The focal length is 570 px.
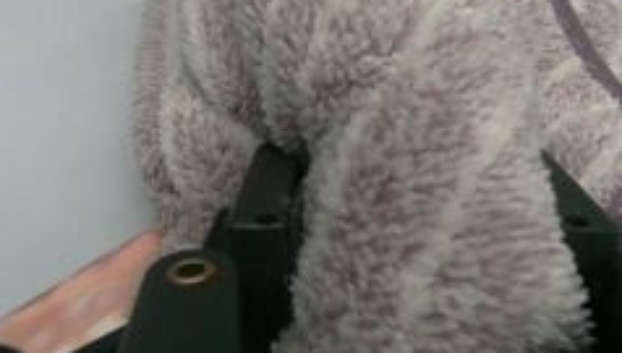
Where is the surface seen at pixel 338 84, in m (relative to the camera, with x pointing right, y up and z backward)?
(0.004, 0.012, -0.074)

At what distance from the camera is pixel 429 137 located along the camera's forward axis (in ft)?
0.218

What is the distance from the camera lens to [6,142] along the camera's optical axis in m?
0.144

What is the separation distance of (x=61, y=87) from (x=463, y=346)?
5.12 inches

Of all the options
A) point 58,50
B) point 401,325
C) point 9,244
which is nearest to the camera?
point 401,325

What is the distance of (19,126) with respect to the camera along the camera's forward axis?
146 mm

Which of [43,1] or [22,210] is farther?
[43,1]

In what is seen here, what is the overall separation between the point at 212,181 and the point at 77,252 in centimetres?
5.0

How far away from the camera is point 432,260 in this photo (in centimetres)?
6.2

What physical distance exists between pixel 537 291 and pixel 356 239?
0.068ft

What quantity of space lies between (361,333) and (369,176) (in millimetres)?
18

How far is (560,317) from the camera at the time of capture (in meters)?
0.064

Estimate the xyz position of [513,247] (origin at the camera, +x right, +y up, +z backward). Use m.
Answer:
(0.023, -0.008, -0.063)

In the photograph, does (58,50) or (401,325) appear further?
(58,50)

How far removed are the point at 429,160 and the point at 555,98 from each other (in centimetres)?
5.0

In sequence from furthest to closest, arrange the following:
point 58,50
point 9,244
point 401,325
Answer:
point 58,50 > point 9,244 > point 401,325

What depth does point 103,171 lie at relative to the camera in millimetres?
140

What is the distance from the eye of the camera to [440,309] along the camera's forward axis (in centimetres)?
6.1

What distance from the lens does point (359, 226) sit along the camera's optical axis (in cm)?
6.6

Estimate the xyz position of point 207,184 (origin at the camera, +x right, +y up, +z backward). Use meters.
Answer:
(-0.017, -0.001, -0.098)

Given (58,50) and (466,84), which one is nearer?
(466,84)

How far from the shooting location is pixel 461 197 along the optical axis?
6.4 cm
